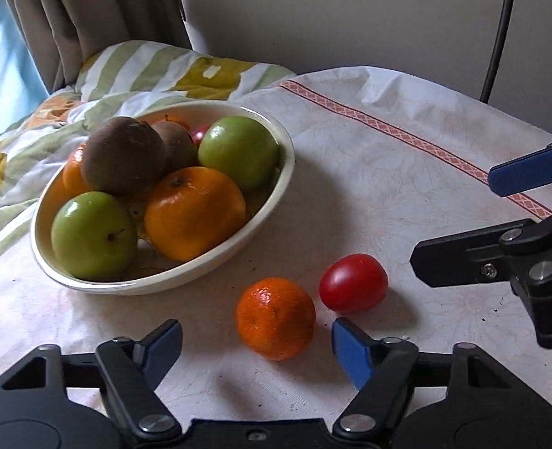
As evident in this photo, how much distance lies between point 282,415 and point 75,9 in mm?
1206

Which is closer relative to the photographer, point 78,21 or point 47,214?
point 47,214

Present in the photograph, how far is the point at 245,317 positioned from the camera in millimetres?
150

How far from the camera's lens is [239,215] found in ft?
0.60

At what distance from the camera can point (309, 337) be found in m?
0.15

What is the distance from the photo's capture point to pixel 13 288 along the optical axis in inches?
8.02

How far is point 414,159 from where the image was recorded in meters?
0.26

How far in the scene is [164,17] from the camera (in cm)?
111.7

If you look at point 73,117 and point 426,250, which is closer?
point 426,250

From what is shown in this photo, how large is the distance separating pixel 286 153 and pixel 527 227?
0.16 metres

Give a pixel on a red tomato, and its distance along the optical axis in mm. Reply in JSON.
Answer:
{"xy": [353, 282], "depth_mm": 161}

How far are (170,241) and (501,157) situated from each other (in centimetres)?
25.9

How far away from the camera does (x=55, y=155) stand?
618mm

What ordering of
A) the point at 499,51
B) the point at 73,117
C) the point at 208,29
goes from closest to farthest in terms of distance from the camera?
the point at 499,51 → the point at 73,117 → the point at 208,29

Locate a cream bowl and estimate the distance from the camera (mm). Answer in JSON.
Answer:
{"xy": [232, 246], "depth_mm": 168}

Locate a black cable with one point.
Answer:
[505,13]

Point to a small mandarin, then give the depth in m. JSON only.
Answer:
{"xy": [275, 317], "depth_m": 0.143}

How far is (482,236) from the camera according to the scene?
93mm

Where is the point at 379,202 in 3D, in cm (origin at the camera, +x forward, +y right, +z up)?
(22.7, 7.2, 1.6)

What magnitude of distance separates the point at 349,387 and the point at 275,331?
0.154ft

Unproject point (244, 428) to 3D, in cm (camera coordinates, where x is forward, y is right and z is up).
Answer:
(5.9, -0.6, -4.0)
